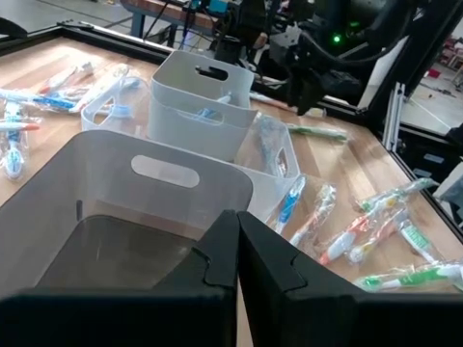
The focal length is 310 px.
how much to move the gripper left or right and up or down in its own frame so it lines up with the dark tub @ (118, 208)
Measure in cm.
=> left 9.8 / down 8.0
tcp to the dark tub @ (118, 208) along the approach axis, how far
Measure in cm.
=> 18.2
